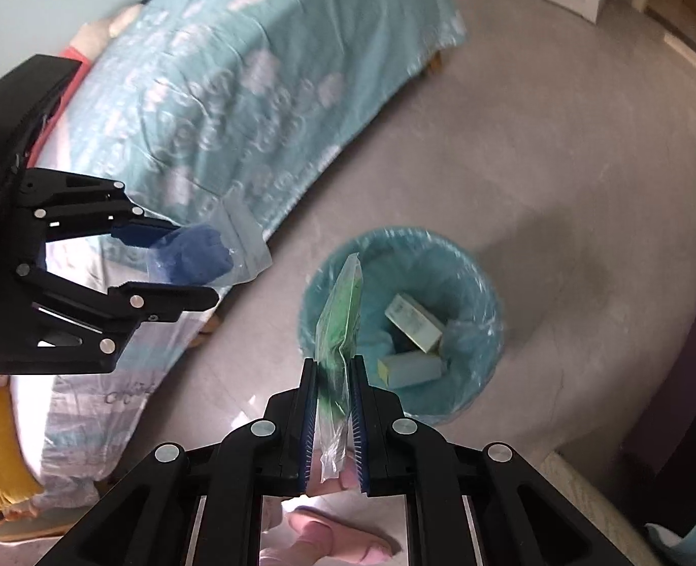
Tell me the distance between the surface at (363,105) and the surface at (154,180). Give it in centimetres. 42.0
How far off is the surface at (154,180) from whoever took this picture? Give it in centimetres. 36.1
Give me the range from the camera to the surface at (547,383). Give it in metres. 0.482
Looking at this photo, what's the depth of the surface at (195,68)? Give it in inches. 12.6
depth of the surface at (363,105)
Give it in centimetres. 55.9
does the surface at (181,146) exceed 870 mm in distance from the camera no
